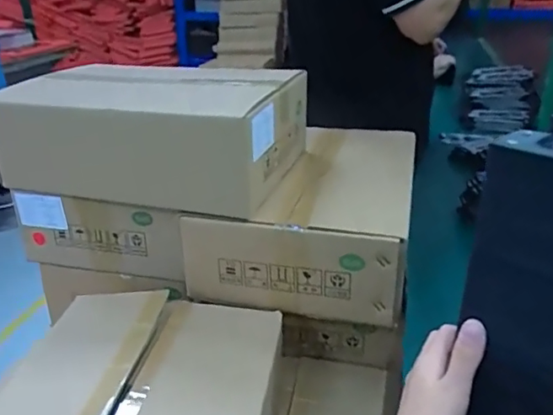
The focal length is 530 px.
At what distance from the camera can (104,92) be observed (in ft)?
2.837

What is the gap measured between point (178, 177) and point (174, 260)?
6.10 inches

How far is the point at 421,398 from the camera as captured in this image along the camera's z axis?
0.389 metres

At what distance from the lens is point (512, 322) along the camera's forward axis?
36.0 centimetres

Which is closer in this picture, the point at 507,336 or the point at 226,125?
the point at 507,336

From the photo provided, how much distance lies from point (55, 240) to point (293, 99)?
0.462 metres

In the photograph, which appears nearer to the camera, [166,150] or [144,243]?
[166,150]

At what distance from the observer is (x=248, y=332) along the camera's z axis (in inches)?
27.45

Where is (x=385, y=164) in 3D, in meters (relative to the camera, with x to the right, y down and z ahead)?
(0.210, -0.083, 1.038)

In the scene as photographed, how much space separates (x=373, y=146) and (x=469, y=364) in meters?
0.686

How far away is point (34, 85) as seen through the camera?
869 mm

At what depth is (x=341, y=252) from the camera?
69.1 cm

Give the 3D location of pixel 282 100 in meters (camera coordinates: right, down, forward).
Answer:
(0.009, -0.161, 0.797)

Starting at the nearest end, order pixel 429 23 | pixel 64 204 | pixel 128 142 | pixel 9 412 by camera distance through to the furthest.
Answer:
pixel 9 412
pixel 128 142
pixel 64 204
pixel 429 23

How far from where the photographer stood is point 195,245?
2.517ft

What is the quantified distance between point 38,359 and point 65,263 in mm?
250

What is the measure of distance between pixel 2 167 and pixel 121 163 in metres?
0.223

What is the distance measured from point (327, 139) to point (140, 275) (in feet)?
1.448

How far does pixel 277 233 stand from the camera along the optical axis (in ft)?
2.328

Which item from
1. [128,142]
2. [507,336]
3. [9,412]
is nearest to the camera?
[507,336]

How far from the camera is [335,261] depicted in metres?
0.703

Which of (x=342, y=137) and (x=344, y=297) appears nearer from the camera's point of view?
(x=344, y=297)

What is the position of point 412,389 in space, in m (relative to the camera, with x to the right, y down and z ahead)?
(0.103, 0.139, 0.407)
